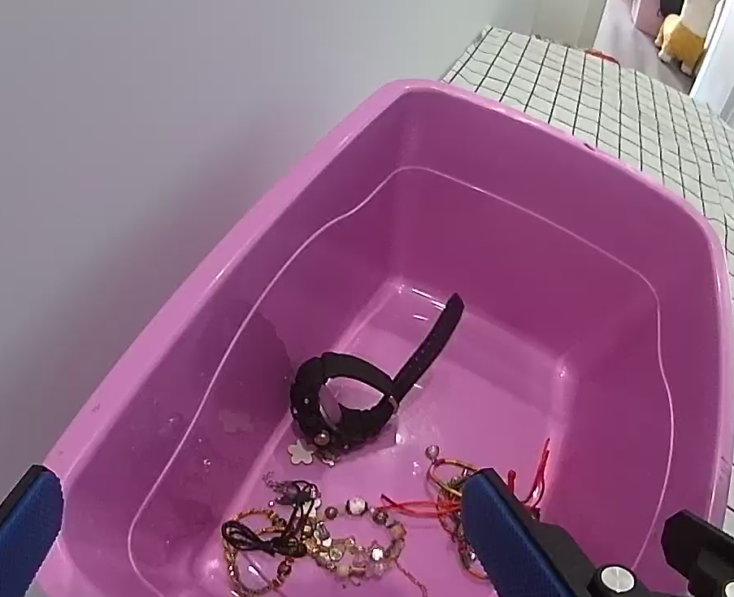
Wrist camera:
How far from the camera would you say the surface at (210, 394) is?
9.0 inches.
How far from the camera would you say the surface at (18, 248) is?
6.5 inches.
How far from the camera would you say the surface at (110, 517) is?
6.7 inches.
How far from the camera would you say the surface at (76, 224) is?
7.7 inches.
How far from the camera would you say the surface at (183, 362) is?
7.7 inches.
